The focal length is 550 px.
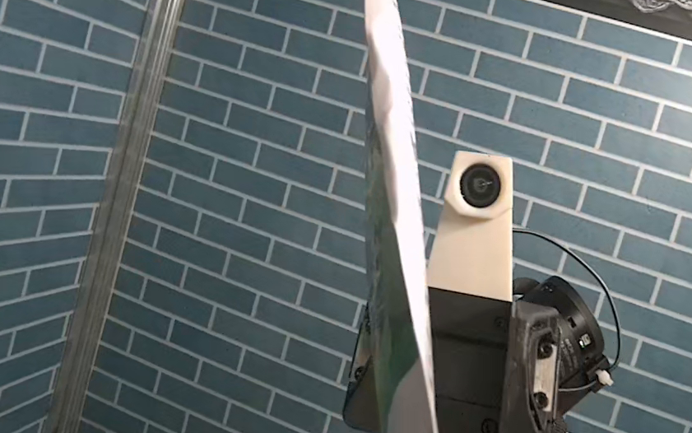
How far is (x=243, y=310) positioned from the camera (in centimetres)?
87.6

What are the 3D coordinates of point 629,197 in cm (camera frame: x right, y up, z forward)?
(37.7, 2.2, 68.1)

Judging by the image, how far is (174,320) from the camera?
915 millimetres

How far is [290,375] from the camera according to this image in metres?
0.862

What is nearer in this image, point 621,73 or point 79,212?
point 621,73

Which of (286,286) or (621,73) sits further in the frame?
(286,286)

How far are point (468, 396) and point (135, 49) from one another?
2.546 ft

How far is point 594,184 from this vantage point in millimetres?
693

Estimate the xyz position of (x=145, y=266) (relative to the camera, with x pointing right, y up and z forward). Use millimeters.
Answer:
(-299, -68, 923)

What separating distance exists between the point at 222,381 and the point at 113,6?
1.738 ft

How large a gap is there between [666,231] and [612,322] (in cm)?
13.2

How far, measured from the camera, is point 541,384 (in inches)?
10.32

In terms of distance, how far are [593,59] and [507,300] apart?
53.5 centimetres

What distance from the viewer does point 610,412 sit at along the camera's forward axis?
71.4 centimetres

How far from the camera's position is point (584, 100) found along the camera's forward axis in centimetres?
68.6

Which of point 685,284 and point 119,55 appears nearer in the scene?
point 685,284

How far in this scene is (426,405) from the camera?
8.7 cm

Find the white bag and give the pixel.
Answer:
[393,157]
